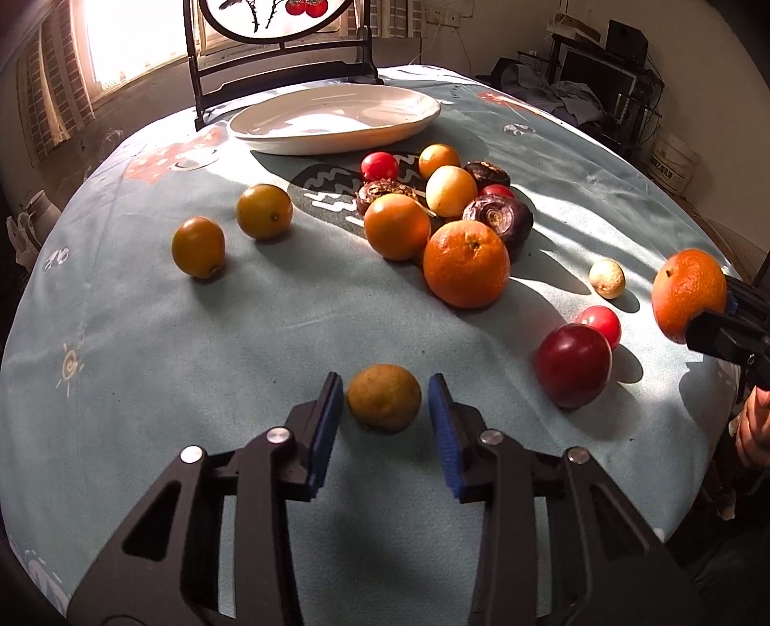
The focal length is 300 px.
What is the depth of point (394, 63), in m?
0.936
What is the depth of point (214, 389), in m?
0.122
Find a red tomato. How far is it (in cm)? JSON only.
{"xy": [600, 318], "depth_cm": 12.7}
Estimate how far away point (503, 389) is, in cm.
12.7
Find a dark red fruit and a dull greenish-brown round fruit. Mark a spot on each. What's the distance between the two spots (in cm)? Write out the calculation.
Dark red fruit: at (573, 359), depth ≈ 10.4 cm
Dull greenish-brown round fruit: at (383, 394), depth ≈ 10.5 cm
Offset in the image plane ≈ 7.9 cm
Depth offset = 10.5 - 10.4 = 0.1 cm
Total distance = √(offset in the image plane² + depth offset²) = √(7.9² + 0.1²) = 7.9 cm
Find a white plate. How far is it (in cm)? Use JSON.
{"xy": [332, 118], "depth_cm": 32.7}
